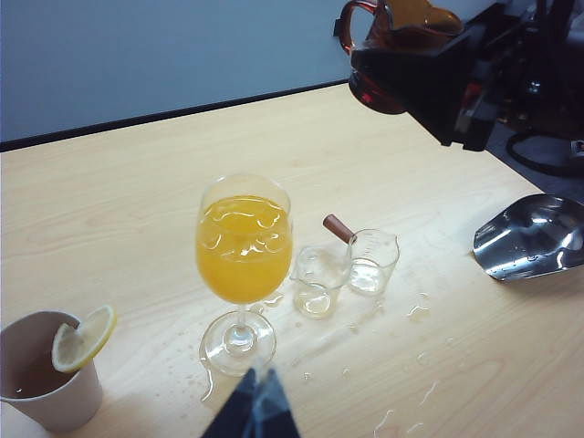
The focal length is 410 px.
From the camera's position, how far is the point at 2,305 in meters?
0.438

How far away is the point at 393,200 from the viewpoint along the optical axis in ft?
2.062

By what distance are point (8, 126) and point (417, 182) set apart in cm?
171.9

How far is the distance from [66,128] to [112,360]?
1714 millimetres

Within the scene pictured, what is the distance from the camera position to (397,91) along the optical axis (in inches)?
10.05

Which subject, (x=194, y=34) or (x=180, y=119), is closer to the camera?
(x=180, y=119)

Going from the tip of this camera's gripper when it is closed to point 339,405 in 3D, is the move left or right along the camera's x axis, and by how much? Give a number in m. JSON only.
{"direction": "right", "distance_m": 0.048}

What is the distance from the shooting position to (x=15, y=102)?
162.3 cm

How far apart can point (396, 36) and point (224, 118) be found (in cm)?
52.1

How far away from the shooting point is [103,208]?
550mm

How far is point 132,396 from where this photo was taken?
388 mm

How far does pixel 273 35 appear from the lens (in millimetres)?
2071

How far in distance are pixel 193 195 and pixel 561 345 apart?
0.498 m

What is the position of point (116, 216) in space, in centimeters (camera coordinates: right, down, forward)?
(-24.0, -0.5, 54.3)

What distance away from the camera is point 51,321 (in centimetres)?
34.2

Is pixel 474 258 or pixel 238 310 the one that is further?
pixel 474 258

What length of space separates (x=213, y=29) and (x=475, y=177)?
1581 mm

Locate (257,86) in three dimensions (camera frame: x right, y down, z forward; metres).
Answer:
(-0.226, -0.722, 2.234)

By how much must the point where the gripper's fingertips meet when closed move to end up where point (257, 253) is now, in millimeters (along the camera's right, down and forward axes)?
(-20, -15, 197)

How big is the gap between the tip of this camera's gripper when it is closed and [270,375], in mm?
343

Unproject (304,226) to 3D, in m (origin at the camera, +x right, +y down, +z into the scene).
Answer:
(0.006, 0.009, 0.568)

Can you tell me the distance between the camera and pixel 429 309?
49.4 centimetres

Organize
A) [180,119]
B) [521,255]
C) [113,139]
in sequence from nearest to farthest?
[521,255] < [113,139] < [180,119]

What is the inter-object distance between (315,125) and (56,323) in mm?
532

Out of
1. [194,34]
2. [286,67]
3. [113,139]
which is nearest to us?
[113,139]

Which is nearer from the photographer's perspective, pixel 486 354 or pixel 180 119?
pixel 486 354

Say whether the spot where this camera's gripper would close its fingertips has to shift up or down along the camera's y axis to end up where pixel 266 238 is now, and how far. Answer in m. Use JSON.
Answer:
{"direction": "up", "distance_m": 0.025}
